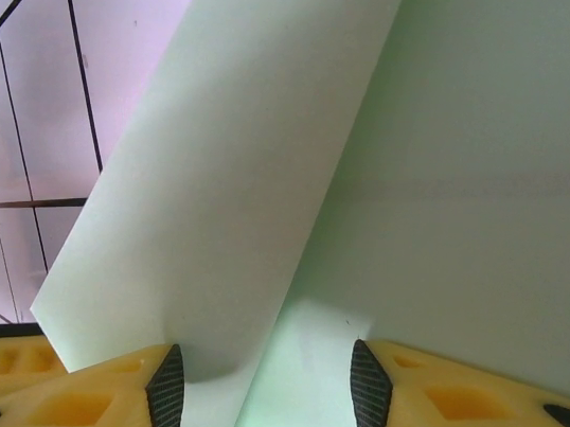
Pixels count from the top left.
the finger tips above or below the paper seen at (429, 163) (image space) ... Below.
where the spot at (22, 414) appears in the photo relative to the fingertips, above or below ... Below.
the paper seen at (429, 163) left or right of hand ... Right.
